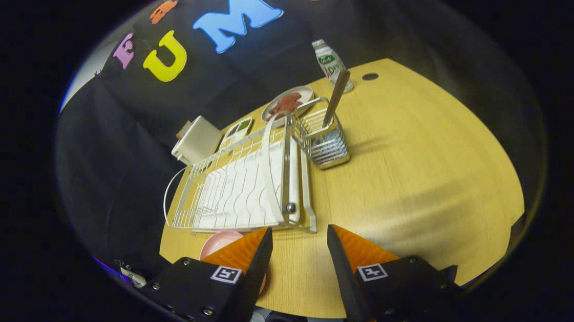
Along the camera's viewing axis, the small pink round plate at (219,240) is 29.7 cm out.
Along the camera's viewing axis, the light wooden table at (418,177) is 17.7 cm out.
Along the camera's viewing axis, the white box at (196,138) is 61.0 cm out.
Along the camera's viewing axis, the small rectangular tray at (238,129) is 67.0 cm out.
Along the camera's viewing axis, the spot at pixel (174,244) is 42.9 cm out.
